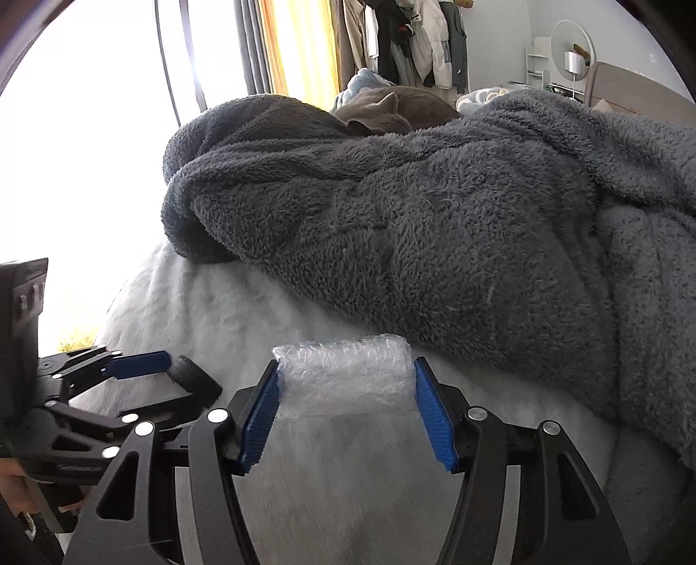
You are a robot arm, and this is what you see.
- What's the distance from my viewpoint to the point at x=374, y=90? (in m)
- 0.391 metres
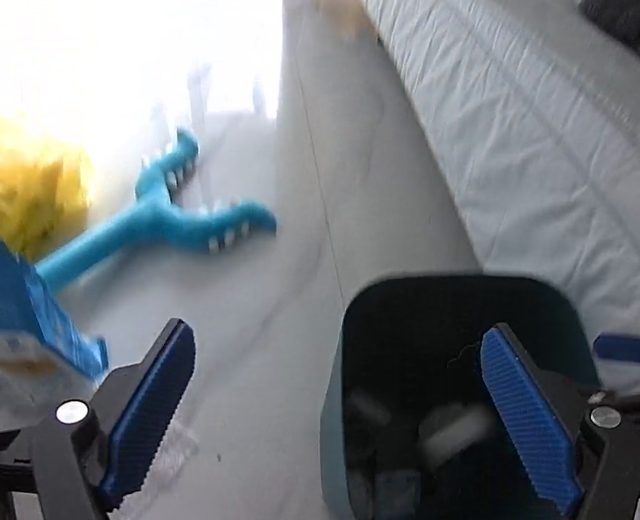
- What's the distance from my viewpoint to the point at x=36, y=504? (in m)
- 0.411 metres
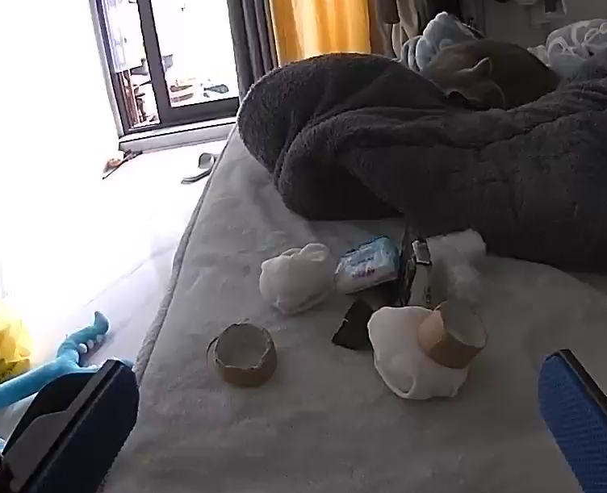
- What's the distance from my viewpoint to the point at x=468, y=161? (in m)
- 0.496 metres
